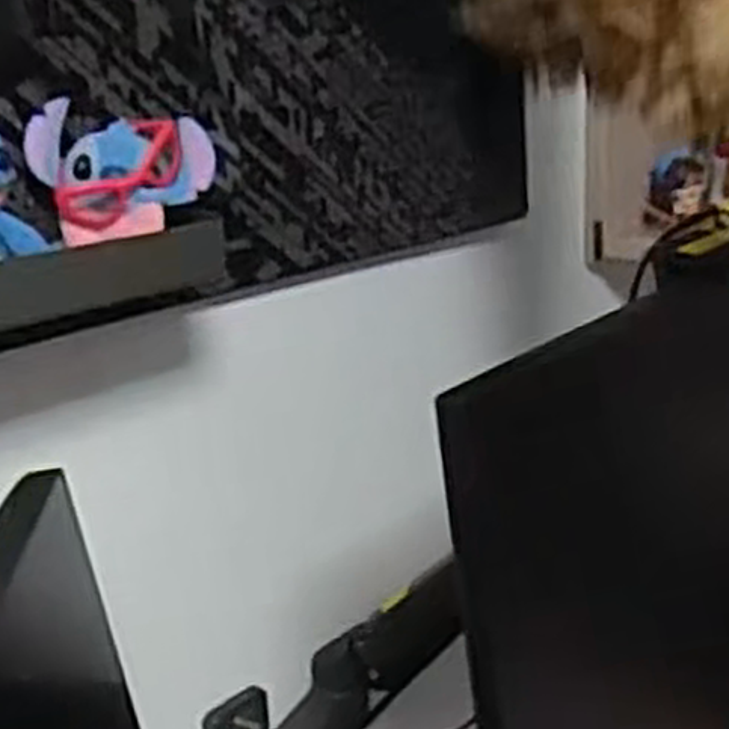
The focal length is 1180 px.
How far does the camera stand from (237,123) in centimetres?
77.6

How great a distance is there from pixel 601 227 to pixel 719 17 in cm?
57.2

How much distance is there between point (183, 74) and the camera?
0.733 meters

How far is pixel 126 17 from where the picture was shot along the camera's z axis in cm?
70.0

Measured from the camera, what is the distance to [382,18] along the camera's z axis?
867 millimetres

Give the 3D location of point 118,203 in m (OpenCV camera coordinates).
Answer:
(-0.125, -0.080, 0.621)

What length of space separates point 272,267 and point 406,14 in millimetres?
217

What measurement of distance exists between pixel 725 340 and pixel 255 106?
1.086ft

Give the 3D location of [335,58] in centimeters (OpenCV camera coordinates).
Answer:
(-1.9, -20.5, 84.0)

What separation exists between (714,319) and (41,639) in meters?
0.426

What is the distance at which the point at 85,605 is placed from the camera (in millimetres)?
558

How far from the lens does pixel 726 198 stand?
1.181 m

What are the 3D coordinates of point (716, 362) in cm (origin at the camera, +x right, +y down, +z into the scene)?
(21.3, 0.0, 71.6)

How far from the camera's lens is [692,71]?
2.116ft

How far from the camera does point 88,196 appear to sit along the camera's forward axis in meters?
0.613

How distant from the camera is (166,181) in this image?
2.075 feet
